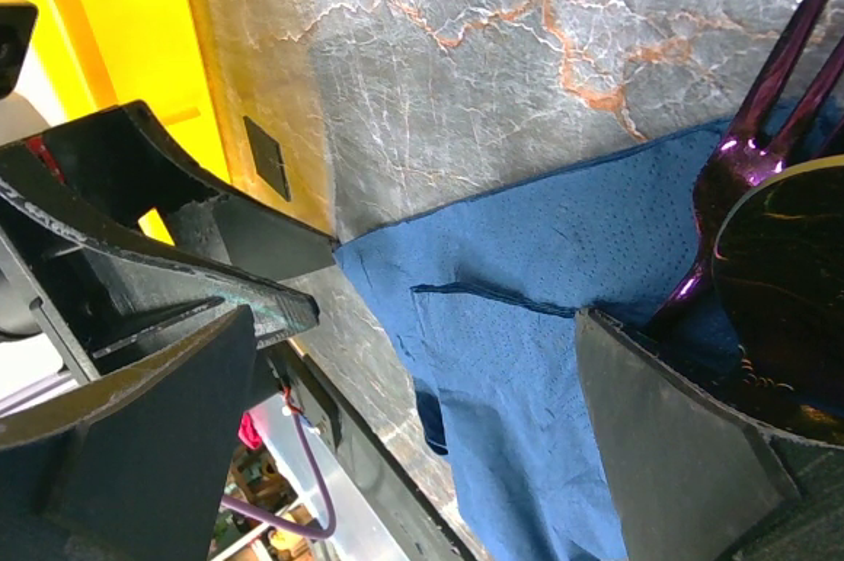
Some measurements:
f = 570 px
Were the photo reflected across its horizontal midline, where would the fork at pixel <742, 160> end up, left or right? Right.
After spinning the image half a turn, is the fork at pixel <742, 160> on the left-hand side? Yes.
